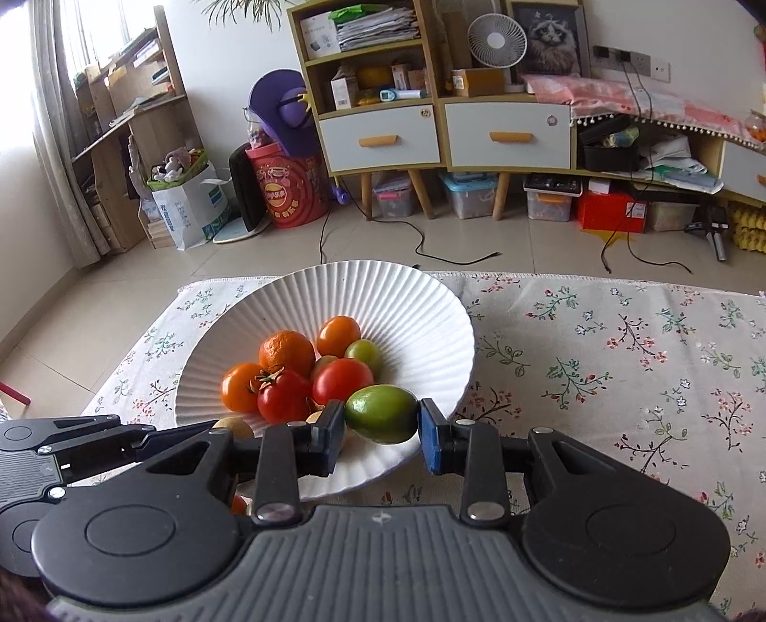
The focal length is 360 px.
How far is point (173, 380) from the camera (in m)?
0.296
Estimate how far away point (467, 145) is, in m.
0.899
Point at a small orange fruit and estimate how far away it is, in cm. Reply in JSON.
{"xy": [286, 348], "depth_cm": 22.9}
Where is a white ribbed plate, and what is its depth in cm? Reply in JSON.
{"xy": [421, 329], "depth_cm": 24.5}
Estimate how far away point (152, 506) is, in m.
0.049
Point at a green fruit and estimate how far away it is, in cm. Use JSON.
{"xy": [381, 413], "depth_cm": 12.8}
